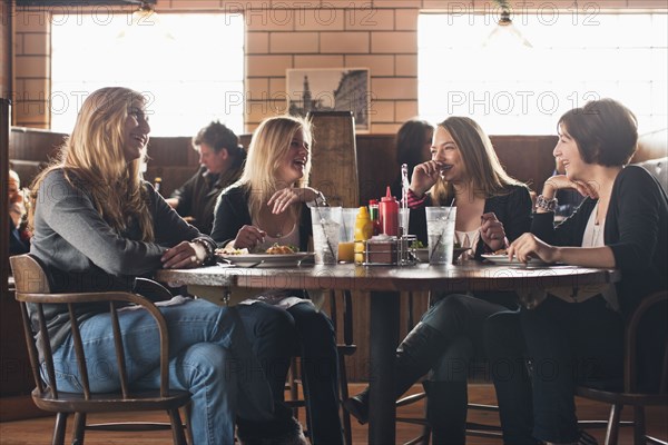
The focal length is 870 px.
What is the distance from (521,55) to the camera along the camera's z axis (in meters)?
5.49

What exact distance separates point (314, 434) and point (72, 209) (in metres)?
0.96

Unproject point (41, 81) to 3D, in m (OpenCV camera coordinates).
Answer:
(-2.47, -1.19, 7.36)

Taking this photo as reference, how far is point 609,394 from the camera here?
7.54 feet

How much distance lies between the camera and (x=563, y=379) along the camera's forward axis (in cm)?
227

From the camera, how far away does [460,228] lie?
3.13 meters

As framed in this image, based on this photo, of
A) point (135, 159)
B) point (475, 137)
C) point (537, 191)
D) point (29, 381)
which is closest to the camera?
point (135, 159)

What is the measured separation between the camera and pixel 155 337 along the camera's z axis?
222 cm

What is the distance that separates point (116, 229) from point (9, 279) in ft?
6.75

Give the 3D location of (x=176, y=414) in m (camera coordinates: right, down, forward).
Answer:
(-0.40, 0.49, 2.21)

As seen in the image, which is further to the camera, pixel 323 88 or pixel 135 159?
pixel 323 88

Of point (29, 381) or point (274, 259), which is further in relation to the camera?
point (29, 381)

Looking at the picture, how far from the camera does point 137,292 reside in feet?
9.37

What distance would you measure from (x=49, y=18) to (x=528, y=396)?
6125 mm

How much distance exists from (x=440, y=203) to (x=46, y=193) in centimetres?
147

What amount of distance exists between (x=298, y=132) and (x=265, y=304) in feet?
3.29

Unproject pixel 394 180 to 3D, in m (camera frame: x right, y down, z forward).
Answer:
(0.39, -0.27, 5.54)

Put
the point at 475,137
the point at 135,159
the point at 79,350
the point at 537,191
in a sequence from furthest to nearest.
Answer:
the point at 537,191
the point at 475,137
the point at 135,159
the point at 79,350

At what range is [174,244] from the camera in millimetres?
2877

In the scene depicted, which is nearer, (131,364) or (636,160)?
(131,364)

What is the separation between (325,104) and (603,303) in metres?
4.90

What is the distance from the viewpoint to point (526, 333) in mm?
2383

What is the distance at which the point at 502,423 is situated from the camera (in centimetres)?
256
